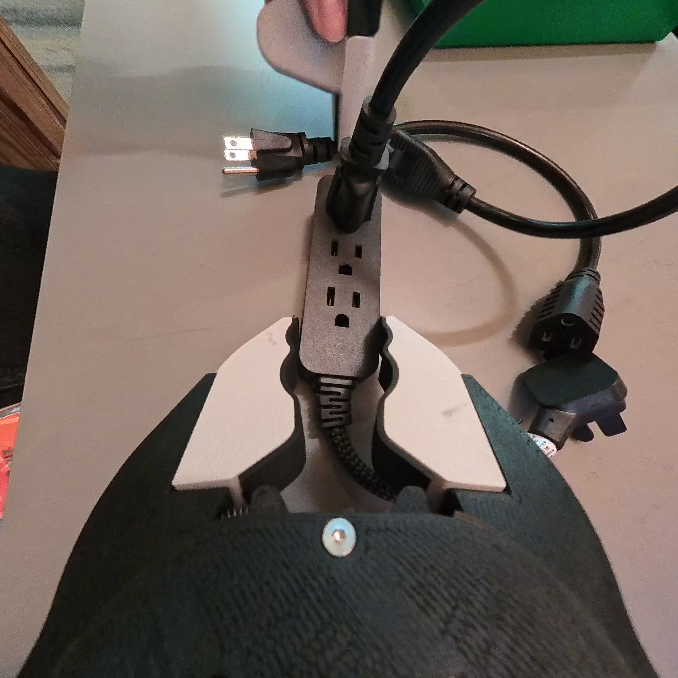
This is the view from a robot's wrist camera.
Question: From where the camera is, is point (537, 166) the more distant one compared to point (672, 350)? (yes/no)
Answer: Yes

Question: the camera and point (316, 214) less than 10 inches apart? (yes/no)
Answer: Yes

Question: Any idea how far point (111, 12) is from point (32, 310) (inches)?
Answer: 10.0 inches

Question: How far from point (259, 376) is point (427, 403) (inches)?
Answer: 2.1 inches

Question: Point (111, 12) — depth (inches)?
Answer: 9.2 inches

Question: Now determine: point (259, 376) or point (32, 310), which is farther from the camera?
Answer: Point (32, 310)

